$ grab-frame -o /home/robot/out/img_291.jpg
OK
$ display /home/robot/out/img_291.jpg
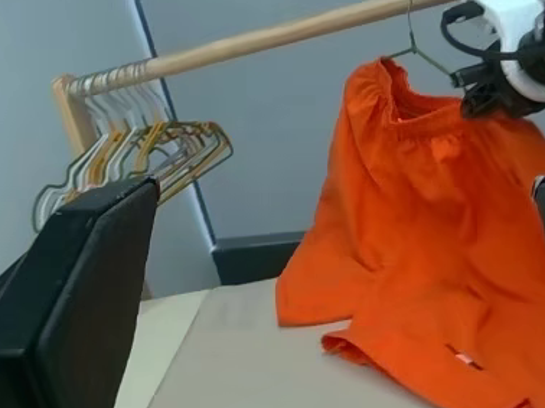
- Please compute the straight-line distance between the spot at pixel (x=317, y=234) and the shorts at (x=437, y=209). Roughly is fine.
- 6 inches.
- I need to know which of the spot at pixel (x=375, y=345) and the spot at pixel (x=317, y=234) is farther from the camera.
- The spot at pixel (x=317, y=234).
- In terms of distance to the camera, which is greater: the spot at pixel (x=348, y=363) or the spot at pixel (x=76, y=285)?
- The spot at pixel (x=348, y=363).
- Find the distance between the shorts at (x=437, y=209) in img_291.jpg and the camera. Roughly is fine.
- 23 inches.
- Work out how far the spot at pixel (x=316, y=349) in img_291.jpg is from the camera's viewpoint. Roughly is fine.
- 22 inches.
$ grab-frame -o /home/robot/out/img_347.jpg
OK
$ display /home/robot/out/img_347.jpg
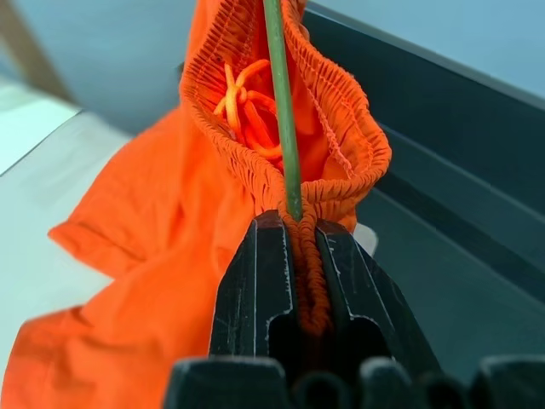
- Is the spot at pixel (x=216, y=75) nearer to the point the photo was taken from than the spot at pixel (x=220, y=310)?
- No.
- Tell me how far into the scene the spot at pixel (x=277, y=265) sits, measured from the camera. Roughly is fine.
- 3 inches.
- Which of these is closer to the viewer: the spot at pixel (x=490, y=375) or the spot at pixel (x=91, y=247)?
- The spot at pixel (x=490, y=375).
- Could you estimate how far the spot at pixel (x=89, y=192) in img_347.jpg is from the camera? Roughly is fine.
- 12 inches.
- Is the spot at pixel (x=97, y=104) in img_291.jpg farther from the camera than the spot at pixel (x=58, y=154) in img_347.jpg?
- Yes.
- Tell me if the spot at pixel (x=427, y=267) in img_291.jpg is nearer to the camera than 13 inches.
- No.
